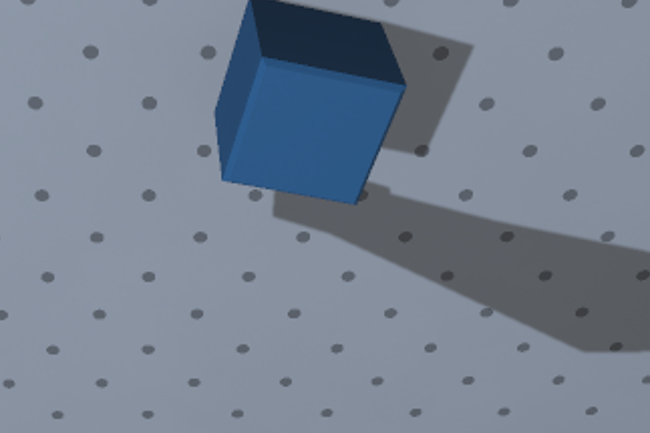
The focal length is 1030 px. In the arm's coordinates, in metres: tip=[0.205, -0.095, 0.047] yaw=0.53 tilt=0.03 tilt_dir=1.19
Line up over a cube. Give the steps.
Cube: at (306, 101)
Where the gripper would land: (307, 182)
Error right in the picture ≈ -0.002 m
Error up in the picture ≈ 0.017 m
Picture right, in the arm's axes = (cos(yaw), sin(yaw)) = (cos(0.53), sin(0.53)) = (0.863, 0.506)
Picture up, in the arm's axes = (-sin(yaw), cos(yaw)) = (-0.506, 0.863)
Move = error right * picture right + error up * picture up = -0.002 * (0.863, 0.506) + 0.017 * (-0.506, 0.863) = (-0.010, 0.014) m
Goal = tip + move = (0.205, -0.095) + (-0.010, 0.014) = (0.195, -0.081) m
Distance to move = sqrt((-0.010)^2 + 0.014^2) = 0.017 m
Lined up to begin with (within 0.02 m)? 0.017 < 0.02, so yes
